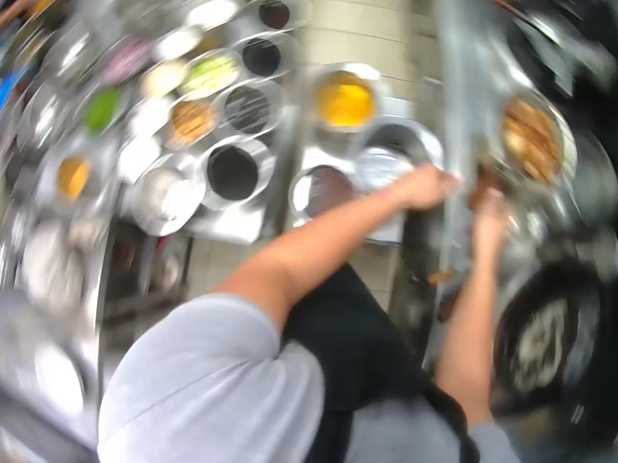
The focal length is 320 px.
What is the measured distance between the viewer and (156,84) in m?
0.719

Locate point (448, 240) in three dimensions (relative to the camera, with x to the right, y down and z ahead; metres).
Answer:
(0.377, 0.031, 0.790)

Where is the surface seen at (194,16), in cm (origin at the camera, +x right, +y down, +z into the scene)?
(-32.5, -61.7, 70.7)

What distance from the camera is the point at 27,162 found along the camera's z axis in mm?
681

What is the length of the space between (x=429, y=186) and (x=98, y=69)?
3.113 ft

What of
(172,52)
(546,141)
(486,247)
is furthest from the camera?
(172,52)

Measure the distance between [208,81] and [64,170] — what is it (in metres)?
0.484

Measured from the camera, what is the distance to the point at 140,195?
0.669 metres

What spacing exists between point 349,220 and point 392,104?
2.464 feet

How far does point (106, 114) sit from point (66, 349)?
2.344 feet

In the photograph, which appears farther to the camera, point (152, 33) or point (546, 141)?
point (152, 33)

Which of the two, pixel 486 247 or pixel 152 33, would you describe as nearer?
pixel 486 247

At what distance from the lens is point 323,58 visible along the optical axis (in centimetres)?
151.2

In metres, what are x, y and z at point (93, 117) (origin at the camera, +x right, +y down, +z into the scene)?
(-0.617, -0.313, 0.700)

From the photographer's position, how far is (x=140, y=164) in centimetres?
71.6

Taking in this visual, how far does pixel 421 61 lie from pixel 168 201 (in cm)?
145.7

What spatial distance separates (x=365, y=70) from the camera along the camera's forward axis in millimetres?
873

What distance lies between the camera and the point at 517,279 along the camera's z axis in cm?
76.6

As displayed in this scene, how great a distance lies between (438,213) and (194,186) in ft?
2.192

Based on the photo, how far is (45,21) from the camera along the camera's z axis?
2.206 feet

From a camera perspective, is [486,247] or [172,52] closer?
[486,247]

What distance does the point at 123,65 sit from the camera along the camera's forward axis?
2.310 ft

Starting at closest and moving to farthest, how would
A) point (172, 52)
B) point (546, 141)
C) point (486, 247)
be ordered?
1. point (486, 247)
2. point (546, 141)
3. point (172, 52)
